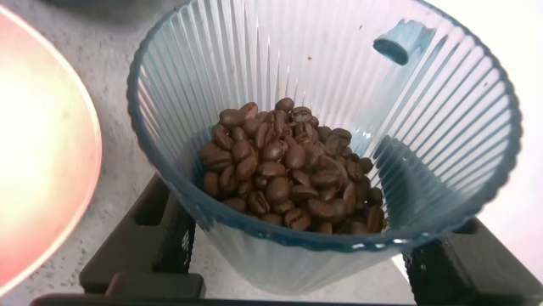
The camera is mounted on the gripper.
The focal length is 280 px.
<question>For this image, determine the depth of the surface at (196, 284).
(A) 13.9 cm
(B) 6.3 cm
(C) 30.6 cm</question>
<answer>B</answer>
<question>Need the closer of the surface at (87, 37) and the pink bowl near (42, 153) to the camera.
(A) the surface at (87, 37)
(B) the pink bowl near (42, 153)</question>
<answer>B</answer>
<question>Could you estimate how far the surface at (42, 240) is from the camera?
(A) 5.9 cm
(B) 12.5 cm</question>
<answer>B</answer>
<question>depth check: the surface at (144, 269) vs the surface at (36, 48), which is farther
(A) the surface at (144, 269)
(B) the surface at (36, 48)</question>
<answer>B</answer>
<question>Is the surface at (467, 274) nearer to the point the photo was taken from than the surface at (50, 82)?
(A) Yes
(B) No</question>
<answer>A</answer>
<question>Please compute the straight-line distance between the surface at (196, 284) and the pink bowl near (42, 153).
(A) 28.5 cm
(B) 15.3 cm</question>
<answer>B</answer>
